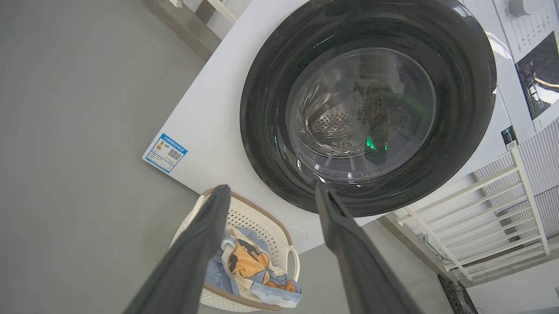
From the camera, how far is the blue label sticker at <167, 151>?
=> 51.5 cm from the camera.
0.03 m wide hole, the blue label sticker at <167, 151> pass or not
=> no
